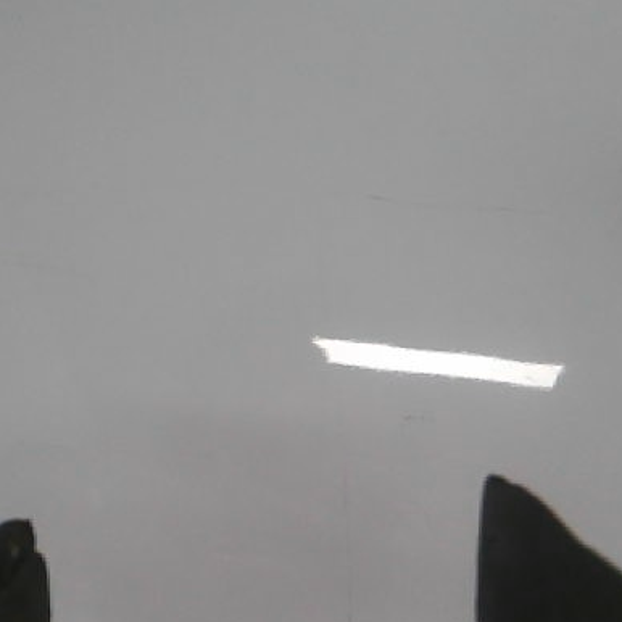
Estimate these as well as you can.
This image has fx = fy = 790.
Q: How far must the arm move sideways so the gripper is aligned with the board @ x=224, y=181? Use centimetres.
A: left: 1.8
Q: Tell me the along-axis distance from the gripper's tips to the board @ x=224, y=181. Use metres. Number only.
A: 0.288
